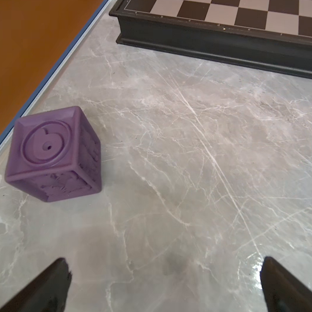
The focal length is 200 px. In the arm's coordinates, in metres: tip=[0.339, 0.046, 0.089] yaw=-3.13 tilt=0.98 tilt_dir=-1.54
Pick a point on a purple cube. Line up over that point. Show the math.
Purple cube: at (54, 154)
Where the gripper would land: (167, 270)
Error right in the image ≈ -0.085 m
Error up in the image ≈ 0.073 m
Image right, in the arm's axes = (cos(yaw), sin(yaw)) = (cos(-3.13), sin(-3.13)) = (-1.000, -0.012)
Image up, in the arm's axes = (-sin(yaw), cos(yaw)) = (0.012, -1.000)
Move = error right × image right + error up × image up = -0.085 × (-1.000, -0.012) + 0.073 × (0.012, -1.000) = (0.086, -0.072) m
Target = tip + move = (0.339, 0.046) + (0.086, -0.072) = (0.425, -0.026) m
Distance to move = √(0.086² + (-0.072)²) = 0.112 m
Lined up before moving (within 0.02 m)? 0.112 ≥ 0.02, so no
